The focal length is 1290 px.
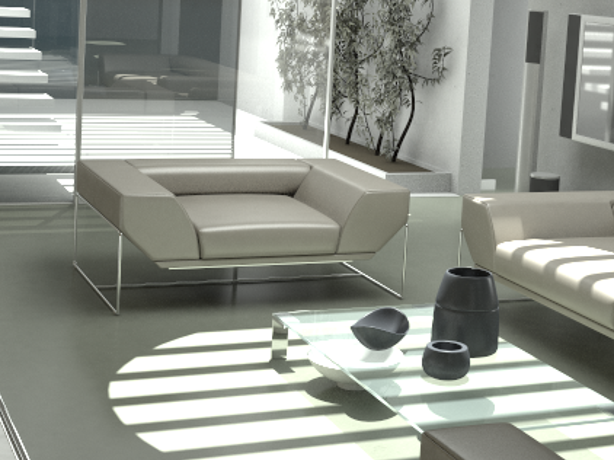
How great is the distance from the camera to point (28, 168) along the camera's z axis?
28.1 ft

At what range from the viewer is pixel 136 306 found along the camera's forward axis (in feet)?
20.6

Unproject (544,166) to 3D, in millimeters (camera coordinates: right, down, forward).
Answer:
(1597, -423, 8584)

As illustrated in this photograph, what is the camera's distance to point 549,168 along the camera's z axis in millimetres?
8533

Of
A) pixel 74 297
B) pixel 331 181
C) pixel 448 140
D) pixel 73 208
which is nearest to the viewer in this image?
pixel 74 297

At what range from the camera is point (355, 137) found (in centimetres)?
1153

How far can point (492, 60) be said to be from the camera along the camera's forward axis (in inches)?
388

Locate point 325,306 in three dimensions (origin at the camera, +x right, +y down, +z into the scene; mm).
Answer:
(92, 373, 6430)

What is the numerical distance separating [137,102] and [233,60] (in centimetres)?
72

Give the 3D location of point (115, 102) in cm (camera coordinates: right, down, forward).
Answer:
(-127, -85, 863)

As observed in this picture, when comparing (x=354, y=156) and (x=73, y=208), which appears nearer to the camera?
(x=73, y=208)

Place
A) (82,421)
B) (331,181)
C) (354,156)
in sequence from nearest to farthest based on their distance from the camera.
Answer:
1. (82,421)
2. (331,181)
3. (354,156)

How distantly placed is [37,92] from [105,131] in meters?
0.51

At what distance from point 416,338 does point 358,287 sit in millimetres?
1614

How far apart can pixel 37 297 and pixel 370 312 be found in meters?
1.92

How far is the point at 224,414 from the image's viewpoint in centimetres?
488

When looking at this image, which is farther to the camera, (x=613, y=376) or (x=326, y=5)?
(x=326, y=5)

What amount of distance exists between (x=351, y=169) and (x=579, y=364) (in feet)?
6.16

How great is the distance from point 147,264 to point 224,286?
596 mm

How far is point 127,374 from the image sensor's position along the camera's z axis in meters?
5.27

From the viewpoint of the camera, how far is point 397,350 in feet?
16.6

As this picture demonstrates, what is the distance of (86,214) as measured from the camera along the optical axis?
8.35 m

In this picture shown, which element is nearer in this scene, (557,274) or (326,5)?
(557,274)
